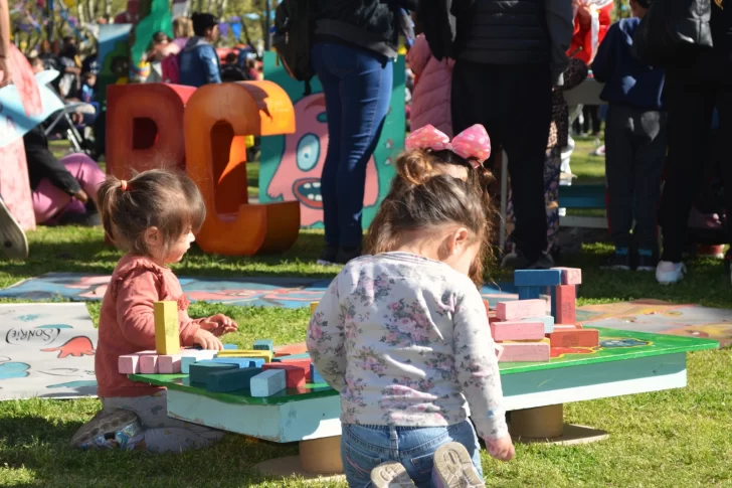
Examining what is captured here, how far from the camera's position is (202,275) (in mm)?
11867

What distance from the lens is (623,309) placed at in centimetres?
969

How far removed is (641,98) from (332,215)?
7.07 feet

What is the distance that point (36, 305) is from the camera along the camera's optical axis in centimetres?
912

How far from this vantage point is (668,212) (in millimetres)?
11079

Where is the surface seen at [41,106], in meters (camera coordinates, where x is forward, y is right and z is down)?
(15.55, -2.69, -1.14)

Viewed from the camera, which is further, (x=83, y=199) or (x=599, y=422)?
(x=83, y=199)

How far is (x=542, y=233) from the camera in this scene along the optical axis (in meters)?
11.3

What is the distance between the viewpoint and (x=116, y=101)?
46.8 ft

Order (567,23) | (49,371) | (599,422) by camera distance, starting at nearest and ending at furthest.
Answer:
(599,422) < (49,371) < (567,23)

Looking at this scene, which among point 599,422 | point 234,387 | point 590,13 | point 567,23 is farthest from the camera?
point 590,13

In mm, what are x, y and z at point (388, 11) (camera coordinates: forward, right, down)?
(11518, 139, -1426)

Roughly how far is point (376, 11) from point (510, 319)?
18.8 feet

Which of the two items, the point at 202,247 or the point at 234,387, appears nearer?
the point at 234,387

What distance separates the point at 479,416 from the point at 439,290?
0.30 m

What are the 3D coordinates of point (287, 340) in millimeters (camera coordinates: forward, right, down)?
(8252, -347, 424)

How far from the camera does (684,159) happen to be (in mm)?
10870

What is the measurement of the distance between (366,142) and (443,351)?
7677 millimetres

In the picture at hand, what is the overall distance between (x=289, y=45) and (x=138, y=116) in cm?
258

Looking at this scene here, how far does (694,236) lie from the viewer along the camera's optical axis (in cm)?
1272

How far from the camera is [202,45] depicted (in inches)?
792

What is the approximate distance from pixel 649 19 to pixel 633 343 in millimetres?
4776

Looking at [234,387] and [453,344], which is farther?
[234,387]
